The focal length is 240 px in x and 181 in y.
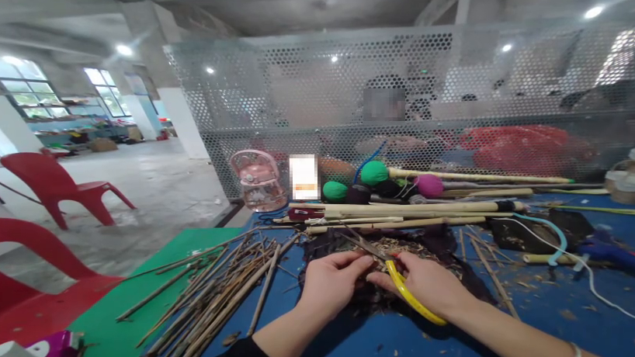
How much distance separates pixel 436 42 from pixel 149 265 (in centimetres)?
456.7

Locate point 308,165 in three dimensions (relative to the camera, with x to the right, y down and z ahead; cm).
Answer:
(-2.2, -4.5, 68.2)

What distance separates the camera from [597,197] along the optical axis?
0.57m

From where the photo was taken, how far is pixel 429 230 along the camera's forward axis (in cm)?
43.3

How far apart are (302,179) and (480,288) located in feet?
1.67

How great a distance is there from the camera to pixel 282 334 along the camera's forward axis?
22.7cm

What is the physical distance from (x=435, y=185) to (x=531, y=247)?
0.25m

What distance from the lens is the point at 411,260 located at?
306 mm

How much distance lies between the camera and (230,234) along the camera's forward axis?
57.1 cm

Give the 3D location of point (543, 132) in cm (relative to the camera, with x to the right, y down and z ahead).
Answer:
(68.4, -18.6, 69.9)

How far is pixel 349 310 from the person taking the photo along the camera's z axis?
31.0cm

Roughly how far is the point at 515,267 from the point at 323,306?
0.33 m

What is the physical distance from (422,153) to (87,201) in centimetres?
292.5

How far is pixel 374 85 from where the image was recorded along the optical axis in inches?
46.01

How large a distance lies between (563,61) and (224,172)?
23.746 feet

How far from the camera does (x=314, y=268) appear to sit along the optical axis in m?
0.30

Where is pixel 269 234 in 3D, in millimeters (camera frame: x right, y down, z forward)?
(-104, 166, 533)

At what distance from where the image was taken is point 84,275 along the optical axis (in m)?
1.02
